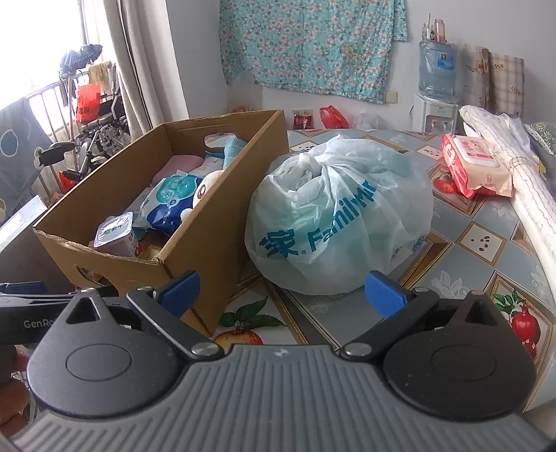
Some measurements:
depth at the tied white plastic bag at [341, 212]: 233mm
estimated depth of the cardboard box at [195, 250]: 209mm
